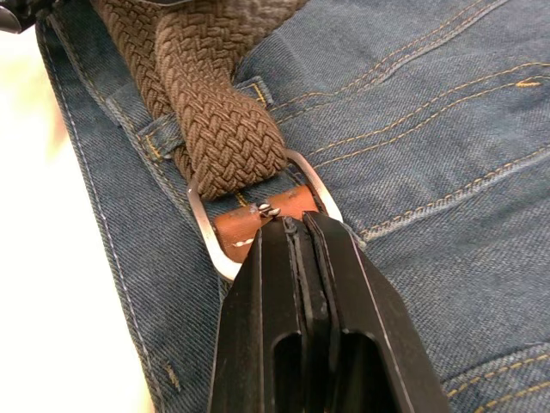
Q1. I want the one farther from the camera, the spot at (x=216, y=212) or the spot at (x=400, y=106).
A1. The spot at (x=400, y=106).

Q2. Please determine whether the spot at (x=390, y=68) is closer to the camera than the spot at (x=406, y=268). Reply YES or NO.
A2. NO.

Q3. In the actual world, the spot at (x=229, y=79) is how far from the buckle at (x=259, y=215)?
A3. 56 millimeters.

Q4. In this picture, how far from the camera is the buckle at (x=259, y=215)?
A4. 107 millimeters.

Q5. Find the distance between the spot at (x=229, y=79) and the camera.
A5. 128 millimeters.

